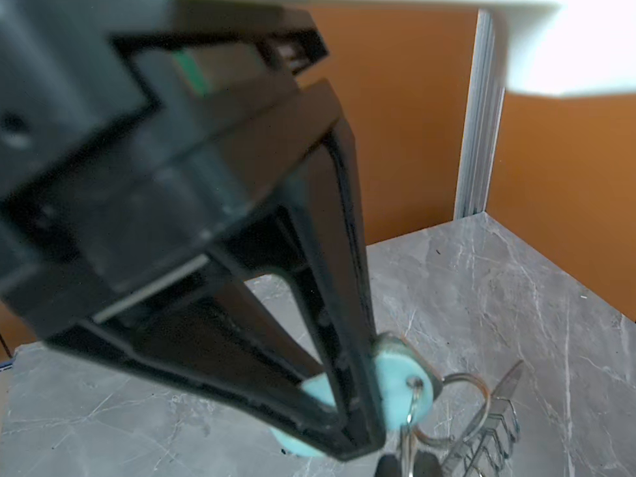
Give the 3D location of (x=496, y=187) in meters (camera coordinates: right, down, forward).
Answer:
(0.322, -0.087, 0.740)

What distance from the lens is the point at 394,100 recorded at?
646mm

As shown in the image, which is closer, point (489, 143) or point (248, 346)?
point (248, 346)

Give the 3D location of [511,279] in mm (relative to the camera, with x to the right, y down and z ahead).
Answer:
(292, 58, 620)

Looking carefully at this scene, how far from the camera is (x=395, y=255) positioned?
691 mm

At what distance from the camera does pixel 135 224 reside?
2.26 inches

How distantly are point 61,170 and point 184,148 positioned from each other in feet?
0.044

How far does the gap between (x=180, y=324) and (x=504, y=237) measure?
2.287 feet

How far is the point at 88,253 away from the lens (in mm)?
60

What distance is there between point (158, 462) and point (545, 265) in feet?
1.837

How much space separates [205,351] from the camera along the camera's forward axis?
0.375ft

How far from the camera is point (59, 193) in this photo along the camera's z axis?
58 millimetres

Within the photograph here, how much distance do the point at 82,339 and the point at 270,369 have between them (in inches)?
1.66

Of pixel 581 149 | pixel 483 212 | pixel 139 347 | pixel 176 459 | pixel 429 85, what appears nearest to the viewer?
pixel 139 347

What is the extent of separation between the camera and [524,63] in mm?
68

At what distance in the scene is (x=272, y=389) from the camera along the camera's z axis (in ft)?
0.385

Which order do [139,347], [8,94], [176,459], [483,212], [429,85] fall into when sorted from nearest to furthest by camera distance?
1. [8,94]
2. [139,347]
3. [176,459]
4. [429,85]
5. [483,212]

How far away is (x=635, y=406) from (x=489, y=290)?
226 mm

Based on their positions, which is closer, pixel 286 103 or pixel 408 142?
pixel 286 103

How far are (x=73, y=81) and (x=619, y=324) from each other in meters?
0.658

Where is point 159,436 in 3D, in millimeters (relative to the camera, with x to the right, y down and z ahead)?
(-146, 178, 473)

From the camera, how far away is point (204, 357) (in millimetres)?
113

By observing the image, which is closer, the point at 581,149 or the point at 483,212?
the point at 581,149
